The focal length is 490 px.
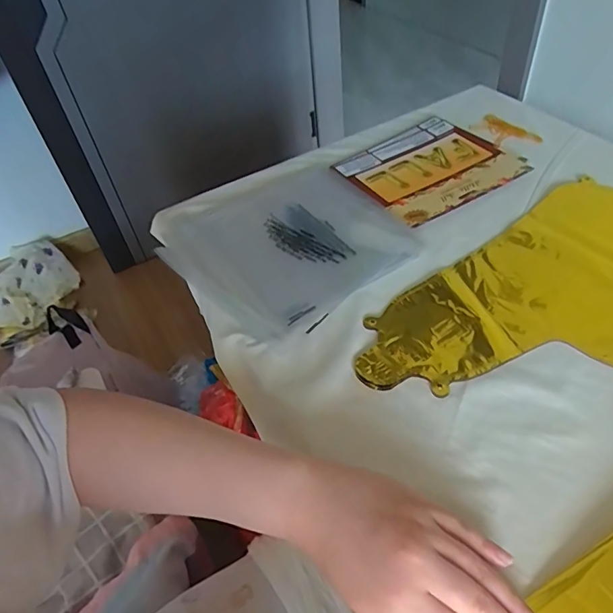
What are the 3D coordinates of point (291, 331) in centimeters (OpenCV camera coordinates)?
(-1.4, 2.3, 46.3)

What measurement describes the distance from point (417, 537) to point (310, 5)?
1816 mm

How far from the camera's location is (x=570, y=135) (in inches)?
26.54

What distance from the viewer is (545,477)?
35.9cm

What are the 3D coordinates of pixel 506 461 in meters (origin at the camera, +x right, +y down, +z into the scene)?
(0.152, 0.118, 0.371)

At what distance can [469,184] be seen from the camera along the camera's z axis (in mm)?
600

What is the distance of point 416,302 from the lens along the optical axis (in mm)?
484

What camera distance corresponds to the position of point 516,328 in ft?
1.48

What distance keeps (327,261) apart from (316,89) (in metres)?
1.56

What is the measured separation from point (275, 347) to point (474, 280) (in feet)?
0.70

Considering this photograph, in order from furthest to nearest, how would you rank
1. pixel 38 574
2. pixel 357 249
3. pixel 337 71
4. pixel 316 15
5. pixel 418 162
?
pixel 337 71 > pixel 316 15 > pixel 418 162 > pixel 357 249 > pixel 38 574

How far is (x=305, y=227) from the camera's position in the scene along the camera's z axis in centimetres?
56.7

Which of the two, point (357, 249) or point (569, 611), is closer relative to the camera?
point (569, 611)

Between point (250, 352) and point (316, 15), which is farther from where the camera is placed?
point (316, 15)

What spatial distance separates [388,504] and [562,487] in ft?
0.46

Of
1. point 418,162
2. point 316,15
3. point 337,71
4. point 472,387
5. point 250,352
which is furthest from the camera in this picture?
point 337,71

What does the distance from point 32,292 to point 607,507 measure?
168.4cm

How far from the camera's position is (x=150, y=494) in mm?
350

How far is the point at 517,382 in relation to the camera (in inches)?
16.22

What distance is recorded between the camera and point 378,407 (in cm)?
40.6

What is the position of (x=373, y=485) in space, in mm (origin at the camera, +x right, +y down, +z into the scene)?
(44, 117, 320)

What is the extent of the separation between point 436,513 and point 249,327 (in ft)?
0.79

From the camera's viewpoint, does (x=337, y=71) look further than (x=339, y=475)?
Yes
